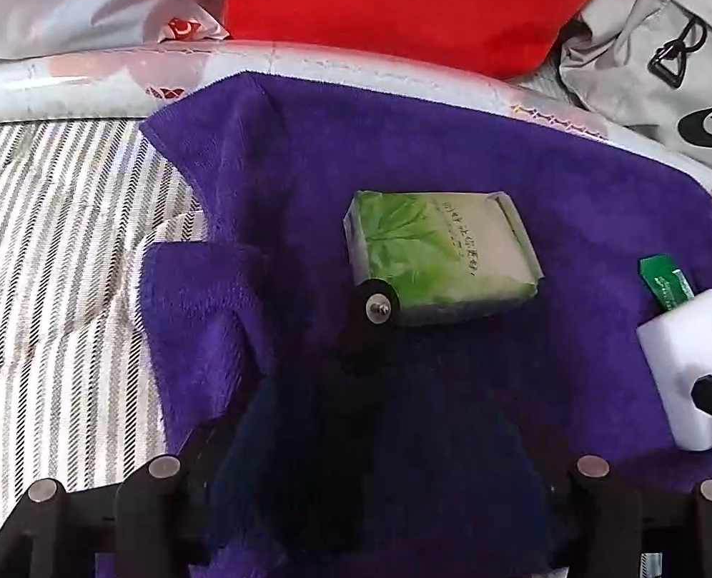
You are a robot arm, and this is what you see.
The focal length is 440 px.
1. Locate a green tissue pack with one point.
443,259
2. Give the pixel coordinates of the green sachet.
665,284
